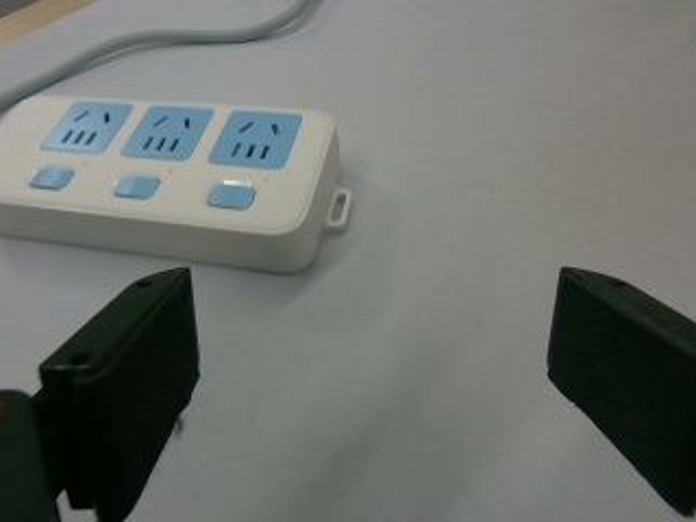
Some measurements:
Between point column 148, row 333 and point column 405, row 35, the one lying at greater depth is point column 405, row 35.
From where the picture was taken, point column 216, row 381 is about 0.18 m away.
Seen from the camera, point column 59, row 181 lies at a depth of 0.20 m.
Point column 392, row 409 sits 0.17 m from the camera.
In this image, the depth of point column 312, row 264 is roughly 0.20 m.
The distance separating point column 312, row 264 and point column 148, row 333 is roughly 0.13 m.
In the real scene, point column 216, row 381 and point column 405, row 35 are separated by 0.24 m, point to point.
